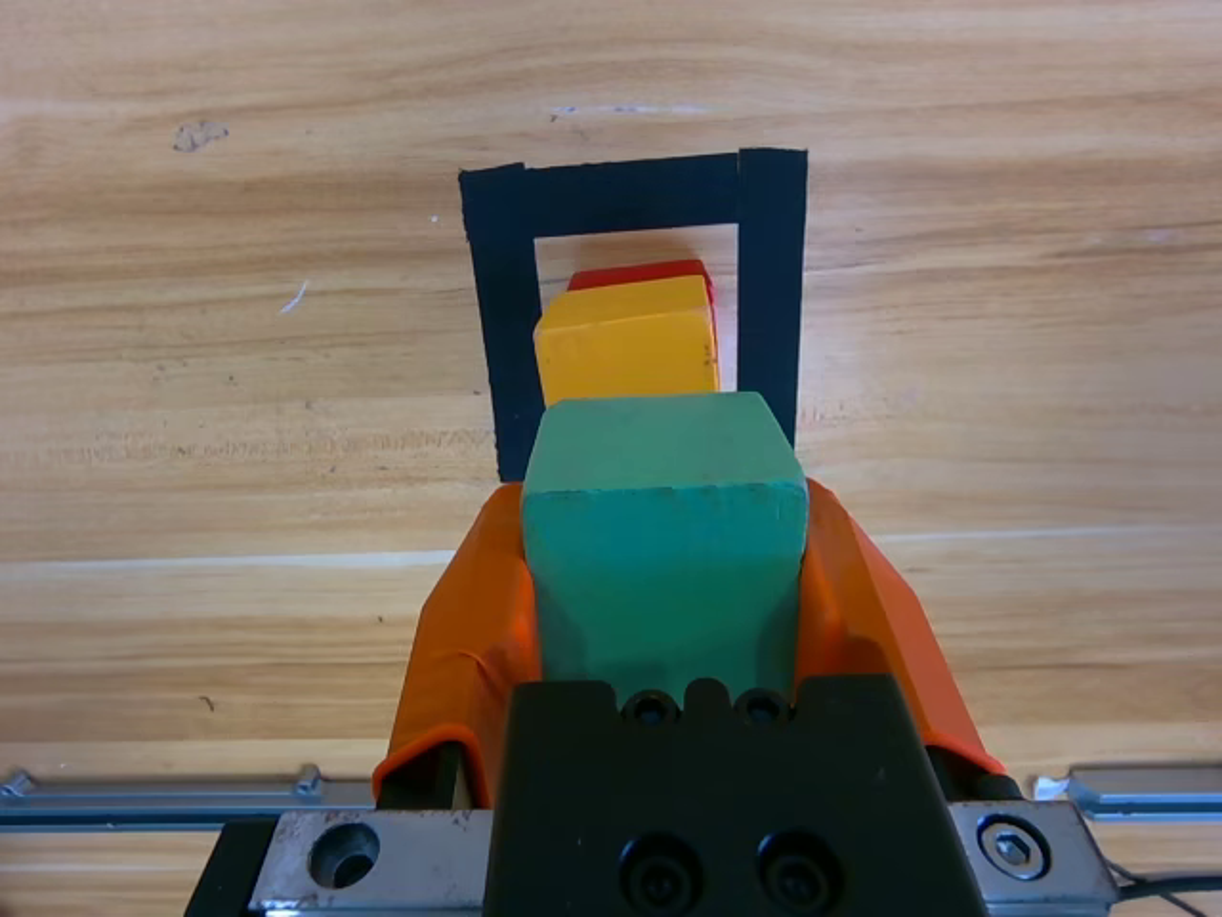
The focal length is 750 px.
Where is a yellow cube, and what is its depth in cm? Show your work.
Pixel: (625, 339)
Endpoints: (537, 352), (712, 332)
Size in pixels = √((712 − 537)² + (352 − 332)²) = 176 px
True size ≈ 3.8 cm
Distance from the camera = focal length × true size / size in pixels = 750 × 3.8 / 176 = 16.2 cm
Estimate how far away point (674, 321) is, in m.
0.159
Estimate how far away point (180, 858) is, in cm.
35.7
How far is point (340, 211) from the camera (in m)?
0.228
